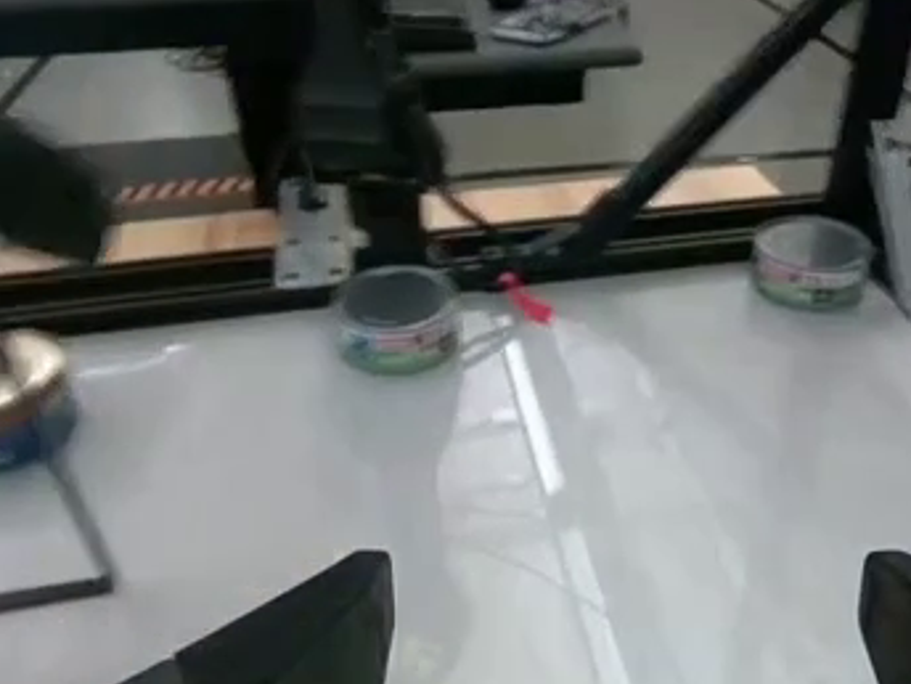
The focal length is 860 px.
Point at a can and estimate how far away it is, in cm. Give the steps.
Location: (395, 306)
Endpoints: (339, 328), (458, 312)
Apparent size = √((458 − 339)² + (328 − 312)²) = 120 px
Real size ≈ 7.6 cm
Distance from the camera = focal length × real size / apparent size = 860 × 7.6 / 120 = 54.5 cm
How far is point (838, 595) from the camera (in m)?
0.420
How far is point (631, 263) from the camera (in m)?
0.662
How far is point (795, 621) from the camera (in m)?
0.407
